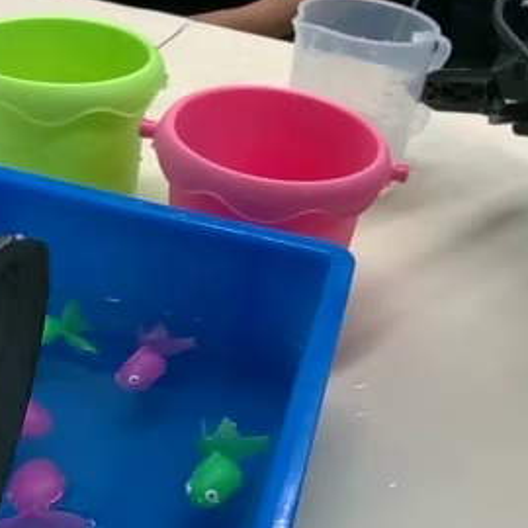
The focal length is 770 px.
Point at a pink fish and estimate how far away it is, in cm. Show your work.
Location: (141, 368)
Edge pixels: (118, 384), (169, 335)
Size in the image = sqrt((169 - 118)^2 + (384 - 335)^2) = 71 px
True size ≈ 3.0 cm
Distance from the camera = focal length * true size / size in the image = 770 * 3.0 / 71 = 32.5 cm
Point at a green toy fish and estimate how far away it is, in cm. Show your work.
Location: (216, 480)
Edge pixels: (200, 508), (237, 430)
Size in the image = sqrt((237 - 200)^2 + (508 - 430)^2) = 86 px
True size ≈ 3.1 cm
Distance from the camera = focal length * true size / size in the image = 770 * 3.1 / 86 = 27.8 cm
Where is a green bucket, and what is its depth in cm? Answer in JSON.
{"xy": [38, 118], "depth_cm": 36.8}
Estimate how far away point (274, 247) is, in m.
0.301
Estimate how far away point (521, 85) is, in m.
0.444
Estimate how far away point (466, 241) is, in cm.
44.1
